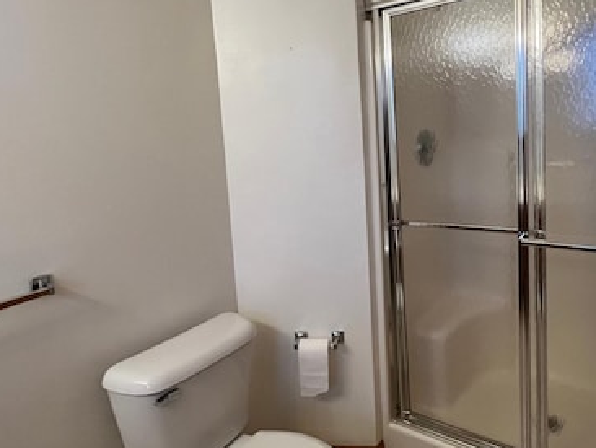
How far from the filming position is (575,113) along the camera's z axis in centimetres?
129

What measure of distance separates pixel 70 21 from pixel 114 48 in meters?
0.13

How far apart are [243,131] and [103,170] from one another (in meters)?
0.53

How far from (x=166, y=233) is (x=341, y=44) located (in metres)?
0.92

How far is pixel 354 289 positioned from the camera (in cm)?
171

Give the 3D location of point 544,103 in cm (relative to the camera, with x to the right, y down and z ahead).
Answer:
(84, -41, 132)

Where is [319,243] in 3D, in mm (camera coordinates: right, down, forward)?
(99, 69, 1713)

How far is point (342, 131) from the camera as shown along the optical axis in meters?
1.59

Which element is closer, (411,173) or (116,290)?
(116,290)

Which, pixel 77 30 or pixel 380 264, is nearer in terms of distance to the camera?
pixel 77 30

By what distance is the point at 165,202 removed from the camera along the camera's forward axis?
1.55m

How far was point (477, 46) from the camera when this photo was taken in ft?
4.78

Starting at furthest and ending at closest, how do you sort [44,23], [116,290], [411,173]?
[411,173], [116,290], [44,23]

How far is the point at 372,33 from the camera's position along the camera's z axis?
1.57 meters

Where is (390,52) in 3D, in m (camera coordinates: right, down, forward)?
(0.36, -0.67, 1.57)

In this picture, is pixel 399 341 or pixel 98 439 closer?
pixel 98 439

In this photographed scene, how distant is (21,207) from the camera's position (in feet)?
4.08

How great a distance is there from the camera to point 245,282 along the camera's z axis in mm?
1825

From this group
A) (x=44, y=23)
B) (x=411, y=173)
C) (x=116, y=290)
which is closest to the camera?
(x=44, y=23)

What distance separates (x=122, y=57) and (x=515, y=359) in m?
1.77

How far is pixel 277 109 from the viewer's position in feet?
5.35

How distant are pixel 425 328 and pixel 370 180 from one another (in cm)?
73

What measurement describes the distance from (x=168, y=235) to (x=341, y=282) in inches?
26.3
